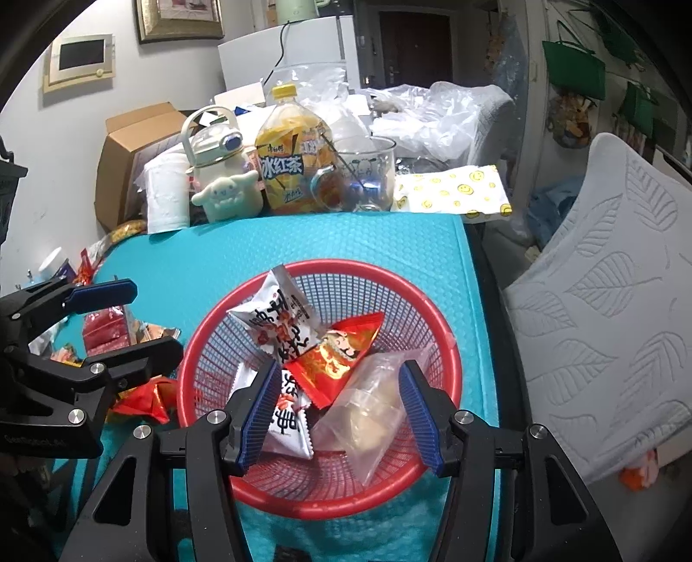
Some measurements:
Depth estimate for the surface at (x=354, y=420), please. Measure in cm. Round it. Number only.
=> 14
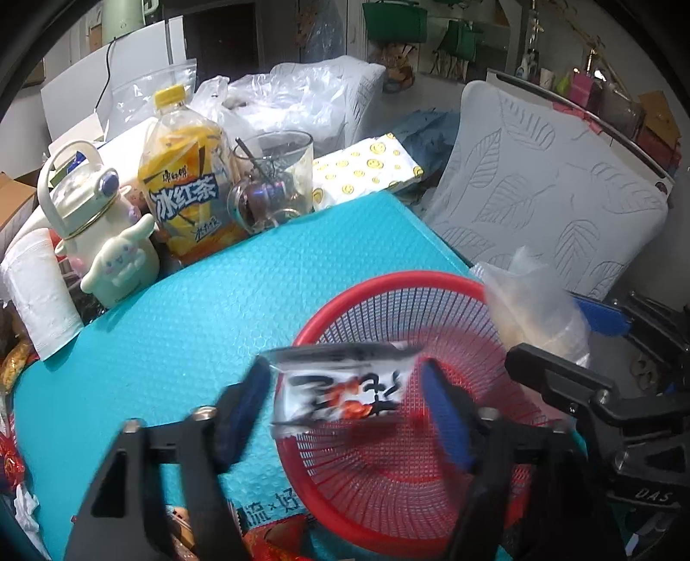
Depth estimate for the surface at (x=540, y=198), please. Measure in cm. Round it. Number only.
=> 35
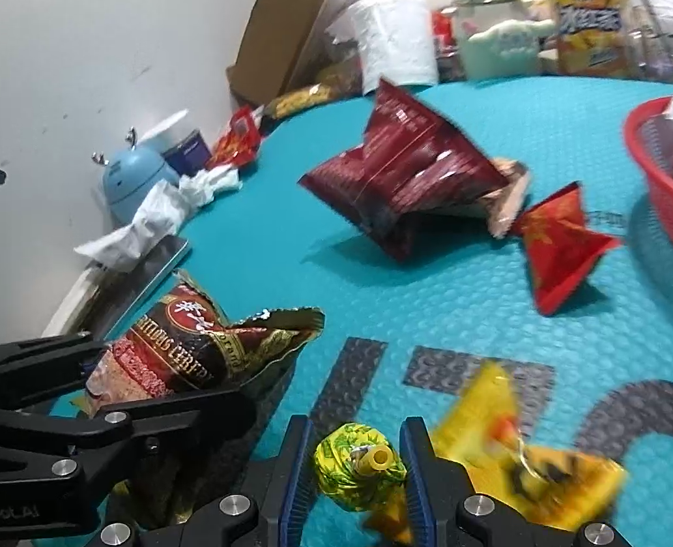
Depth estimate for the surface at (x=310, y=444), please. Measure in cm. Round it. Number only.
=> 10
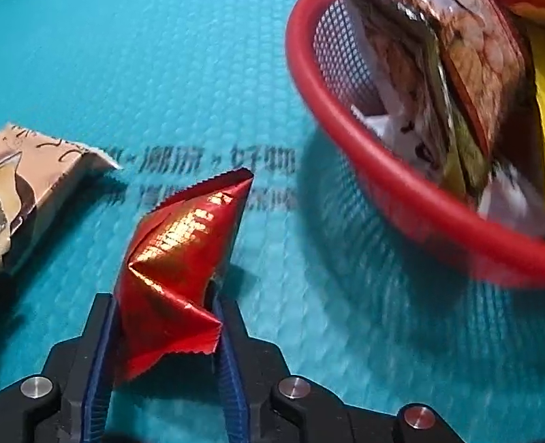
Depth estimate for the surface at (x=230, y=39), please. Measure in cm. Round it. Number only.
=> 22
